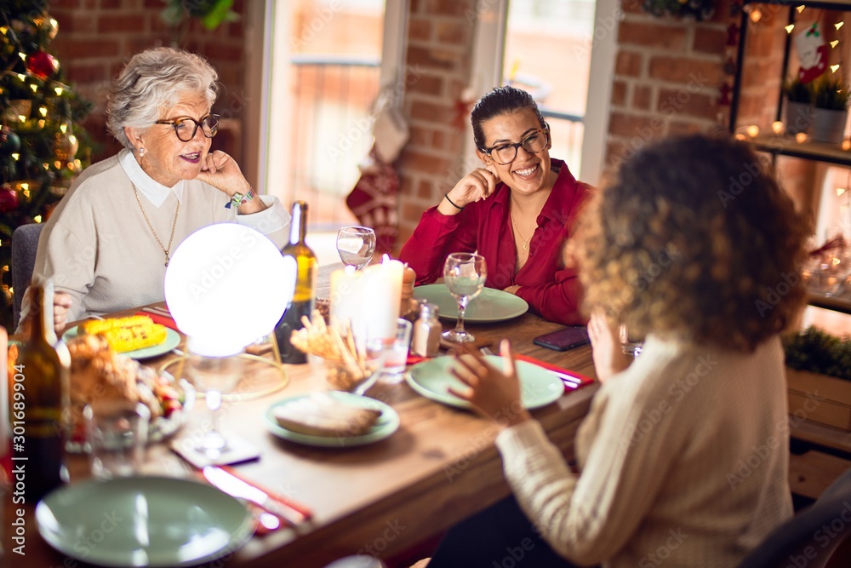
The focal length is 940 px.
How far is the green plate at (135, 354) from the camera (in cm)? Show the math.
Edge pixels: (63, 337), (181, 336)
True span ≈ 21.9 cm
Apparent span = √((181 − 63)² + (337 − 336)²) = 118 px
Depth = focal length × true span ÷ apparent span = 940 × 21.9 ÷ 118 = 174.5 cm
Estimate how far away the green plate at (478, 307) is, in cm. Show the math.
Edge pixels: (413, 297), (528, 307)
True span ≈ 26.9 cm
Apparent span = √((528 − 413)² + (307 − 297)²) = 115 px
Depth = focal length × true span ÷ apparent span = 940 × 26.9 ÷ 115 = 219.9 cm
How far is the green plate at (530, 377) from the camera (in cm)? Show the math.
Edge pixels: (405, 381), (564, 383)
True span ≈ 29.0 cm
Apparent span = √((564 − 405)² + (383 − 381)²) = 159 px
Depth = focal length × true span ÷ apparent span = 940 × 29.0 ÷ 159 = 171.4 cm
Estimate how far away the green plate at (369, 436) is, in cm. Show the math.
Edge pixels: (266, 419), (399, 419)
True span ≈ 20.9 cm
Apparent span = 399 − 266 = 133 px
Depth = focal length × true span ÷ apparent span = 940 × 20.9 ÷ 133 = 147.7 cm
